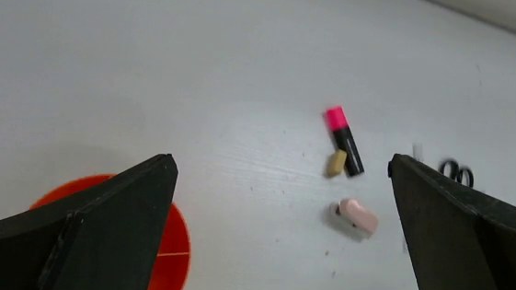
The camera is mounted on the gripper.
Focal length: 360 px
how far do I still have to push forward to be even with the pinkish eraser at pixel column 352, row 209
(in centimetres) 12.6
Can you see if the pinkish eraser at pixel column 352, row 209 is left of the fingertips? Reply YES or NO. NO
